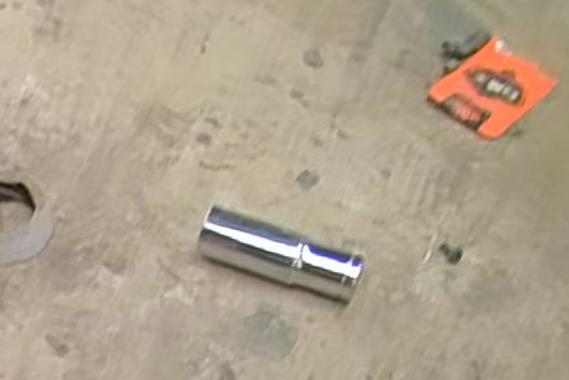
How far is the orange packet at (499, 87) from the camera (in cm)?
52.7
